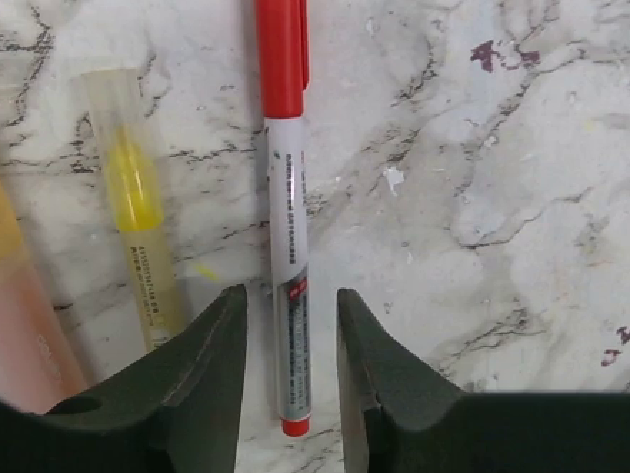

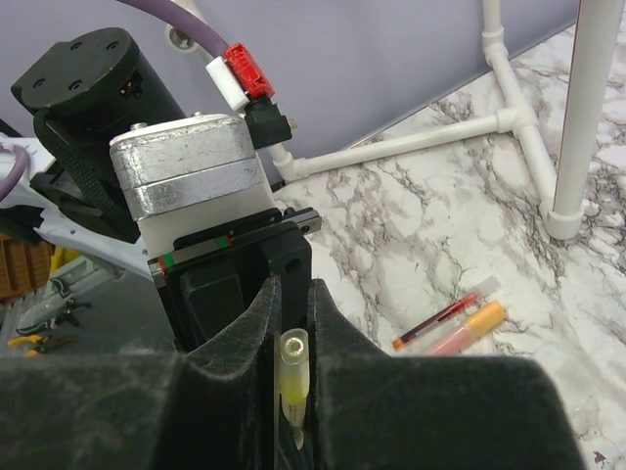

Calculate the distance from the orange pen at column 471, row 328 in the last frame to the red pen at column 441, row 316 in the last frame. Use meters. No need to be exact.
I'd say 0.04 m.
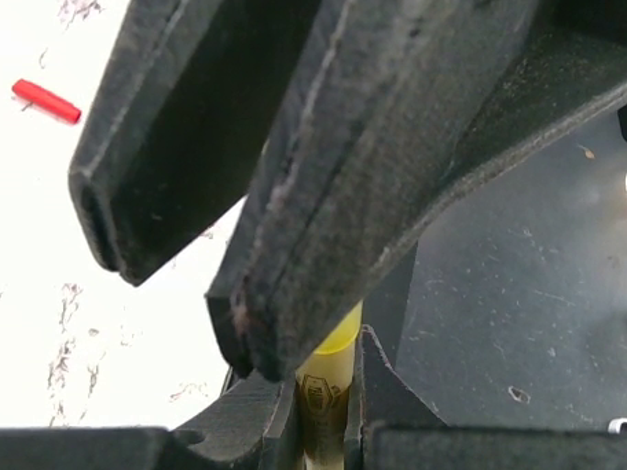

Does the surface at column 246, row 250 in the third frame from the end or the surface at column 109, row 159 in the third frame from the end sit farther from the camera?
That would be the surface at column 246, row 250 in the third frame from the end.
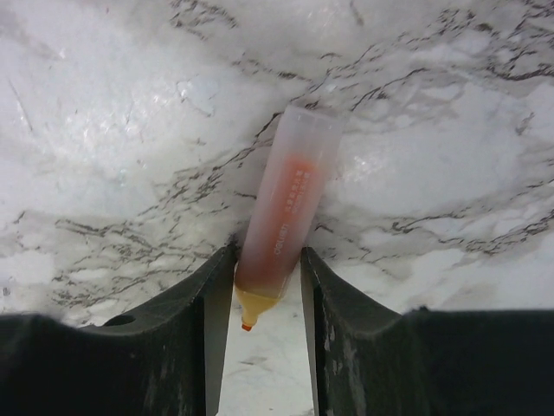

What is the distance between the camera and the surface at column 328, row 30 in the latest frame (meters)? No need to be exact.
0.12 m.
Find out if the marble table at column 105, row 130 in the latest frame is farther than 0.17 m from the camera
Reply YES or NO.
NO
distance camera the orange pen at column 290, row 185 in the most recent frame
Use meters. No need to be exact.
That's 0.13 m.
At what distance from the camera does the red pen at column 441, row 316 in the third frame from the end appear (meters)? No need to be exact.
Depth: 0.44 m.
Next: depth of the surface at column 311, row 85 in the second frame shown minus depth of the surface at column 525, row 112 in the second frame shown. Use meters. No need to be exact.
The surface at column 311, row 85 in the second frame shown is 0.09 m farther back.
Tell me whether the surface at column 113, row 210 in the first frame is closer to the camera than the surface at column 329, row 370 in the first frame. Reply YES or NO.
YES
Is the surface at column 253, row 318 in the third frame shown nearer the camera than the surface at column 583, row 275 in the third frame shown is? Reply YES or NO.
YES
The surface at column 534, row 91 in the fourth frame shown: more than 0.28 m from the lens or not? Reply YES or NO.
NO
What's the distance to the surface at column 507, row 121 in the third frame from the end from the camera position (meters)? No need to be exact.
About 0.53 m from the camera.
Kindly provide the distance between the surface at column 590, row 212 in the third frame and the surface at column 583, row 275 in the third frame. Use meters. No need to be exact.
It comes to 0.09 m.
